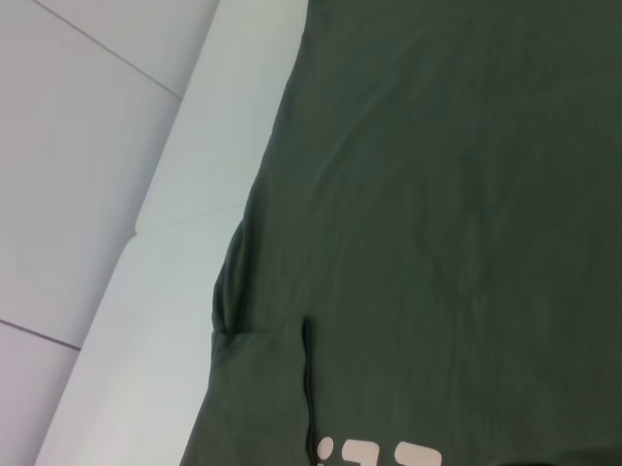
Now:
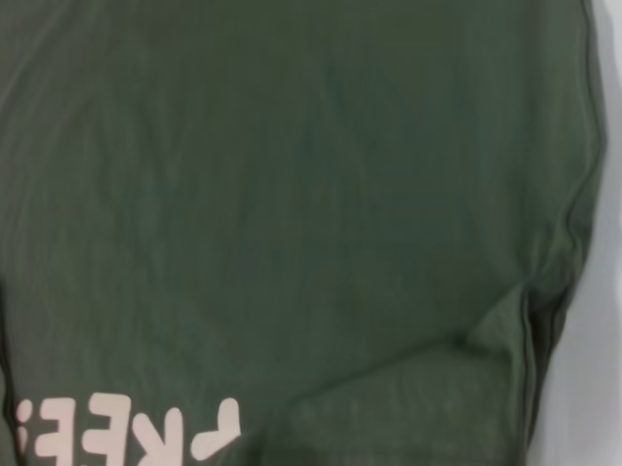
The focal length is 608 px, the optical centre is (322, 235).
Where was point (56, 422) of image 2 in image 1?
[358, 465]
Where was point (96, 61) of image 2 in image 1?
[419, 124]
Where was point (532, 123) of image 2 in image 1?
out of view
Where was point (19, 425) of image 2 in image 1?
[319, 462]
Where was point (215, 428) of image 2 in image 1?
out of view
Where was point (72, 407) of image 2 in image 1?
[376, 452]
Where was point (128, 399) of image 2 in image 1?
[439, 454]
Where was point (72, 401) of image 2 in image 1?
[376, 446]
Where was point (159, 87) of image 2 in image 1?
[486, 144]
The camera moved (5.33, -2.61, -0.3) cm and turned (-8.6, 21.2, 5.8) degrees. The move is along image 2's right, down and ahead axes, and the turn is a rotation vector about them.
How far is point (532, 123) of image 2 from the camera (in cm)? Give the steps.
In image 1: out of view, so can't triangulate
Estimated depth: about 26.3 cm
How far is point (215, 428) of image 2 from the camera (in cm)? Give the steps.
In image 1: out of view, so can't triangulate
Estimated depth: about 30.4 cm
